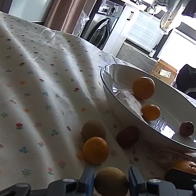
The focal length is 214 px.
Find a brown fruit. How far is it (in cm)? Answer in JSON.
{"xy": [93, 130], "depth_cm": 21.3}
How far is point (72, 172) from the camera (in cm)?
17.6
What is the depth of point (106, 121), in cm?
26.7
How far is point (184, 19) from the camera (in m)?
2.307
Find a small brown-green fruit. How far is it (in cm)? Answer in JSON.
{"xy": [111, 184], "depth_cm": 13.4}
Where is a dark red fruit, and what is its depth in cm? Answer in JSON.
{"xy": [128, 136], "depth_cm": 23.6}
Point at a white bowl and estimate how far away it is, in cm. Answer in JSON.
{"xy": [175, 104], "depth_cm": 38.1}
